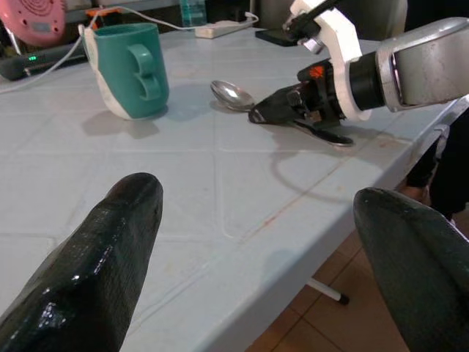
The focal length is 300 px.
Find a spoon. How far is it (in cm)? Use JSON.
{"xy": [233, 98], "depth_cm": 35.5}
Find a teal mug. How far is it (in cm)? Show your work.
Position in the image: (124, 53)
Endpoints: (97, 76), (163, 63)
Size in pixels = sqrt((163 - 97)^2 + (76 - 63)^2) = 67 px
True size: about 7.2 cm
Depth = focal length * true size / size in pixels = 300 * 7.2 / 67 = 32.2 cm
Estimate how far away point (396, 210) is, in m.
0.079
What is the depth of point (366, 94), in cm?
24.1
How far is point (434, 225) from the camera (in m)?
0.070
